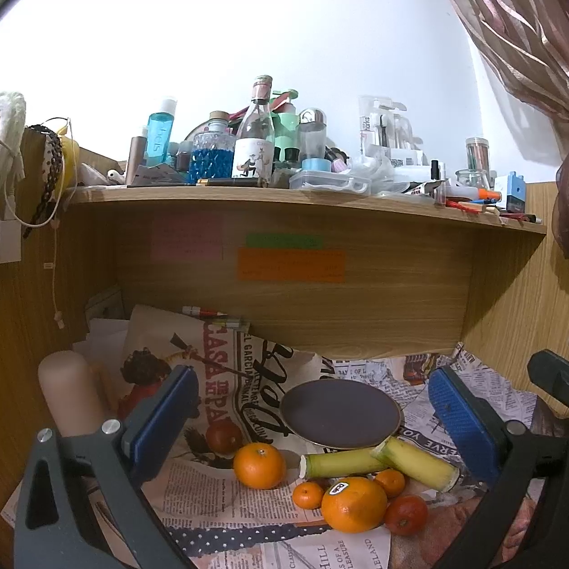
**What is the longest dimension of the sticker @ column 269, row 264?**
20.6cm

**How wide is the sticker @ column 269, row 264 from the gripper's point of view?**
6.0cm

**how far the medium orange @ column 259, row 464 from the largest orange @ column 354, row 505**
11.8cm

**How far is the sticker @ column 269, row 264 to the dark round plate @ column 334, row 413?**
29.3cm

